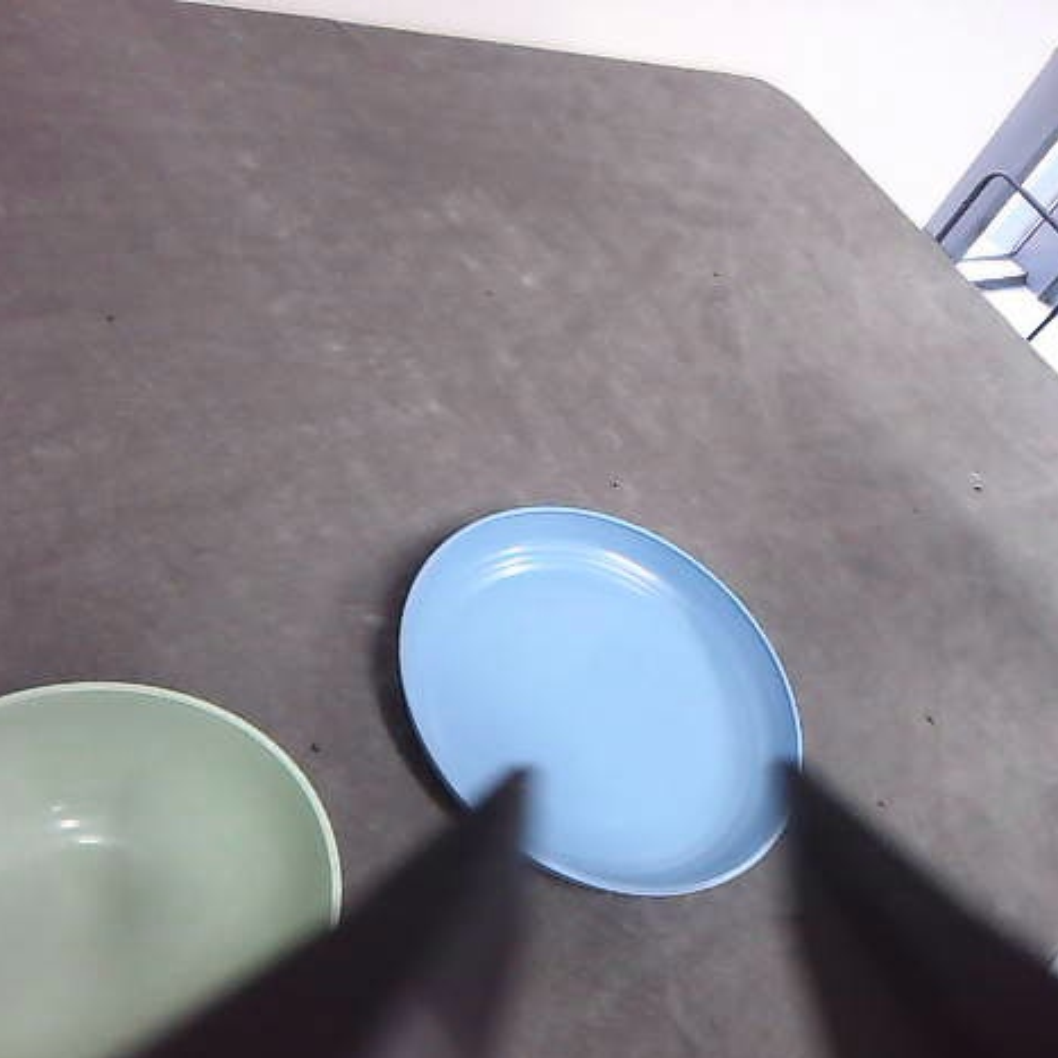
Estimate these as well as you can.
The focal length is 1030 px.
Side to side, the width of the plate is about twenty centimetres.
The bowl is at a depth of thirty-four centimetres.
